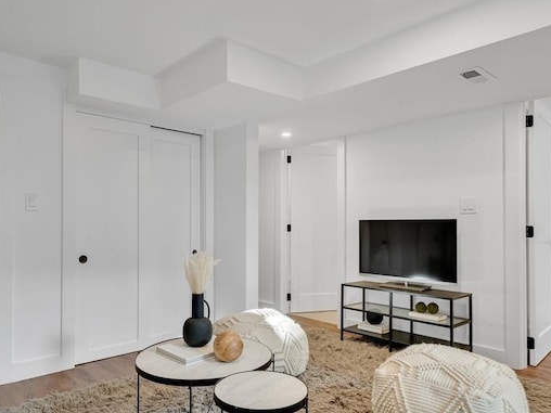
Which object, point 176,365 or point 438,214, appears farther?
point 438,214

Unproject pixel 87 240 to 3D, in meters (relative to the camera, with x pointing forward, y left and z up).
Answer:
(3.43, 1.58, -0.28)

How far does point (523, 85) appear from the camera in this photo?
9.38 feet

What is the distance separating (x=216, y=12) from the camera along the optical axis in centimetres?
241

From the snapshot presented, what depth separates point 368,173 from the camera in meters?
4.23

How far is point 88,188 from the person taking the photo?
344cm

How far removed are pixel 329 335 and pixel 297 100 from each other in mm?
2305

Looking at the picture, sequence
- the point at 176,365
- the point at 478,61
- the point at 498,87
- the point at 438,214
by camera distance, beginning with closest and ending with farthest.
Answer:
1. the point at 176,365
2. the point at 478,61
3. the point at 498,87
4. the point at 438,214

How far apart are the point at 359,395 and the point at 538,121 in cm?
275

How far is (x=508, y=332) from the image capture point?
3297 millimetres

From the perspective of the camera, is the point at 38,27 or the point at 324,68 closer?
the point at 38,27

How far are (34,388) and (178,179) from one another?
2119mm

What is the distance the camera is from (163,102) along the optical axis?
3.46m

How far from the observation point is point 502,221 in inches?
132

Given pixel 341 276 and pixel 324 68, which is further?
pixel 341 276

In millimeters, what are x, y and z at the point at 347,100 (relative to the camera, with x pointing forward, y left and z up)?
(3223, -558, 824)

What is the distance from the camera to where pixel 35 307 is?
306 cm

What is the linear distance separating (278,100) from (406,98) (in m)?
0.97

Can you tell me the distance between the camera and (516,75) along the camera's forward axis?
2.68 m

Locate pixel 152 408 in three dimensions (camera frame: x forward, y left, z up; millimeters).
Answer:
(2433, 735, -1204)

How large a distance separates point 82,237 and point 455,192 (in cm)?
319

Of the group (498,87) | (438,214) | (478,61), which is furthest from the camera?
(438,214)

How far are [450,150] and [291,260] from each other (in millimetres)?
2422
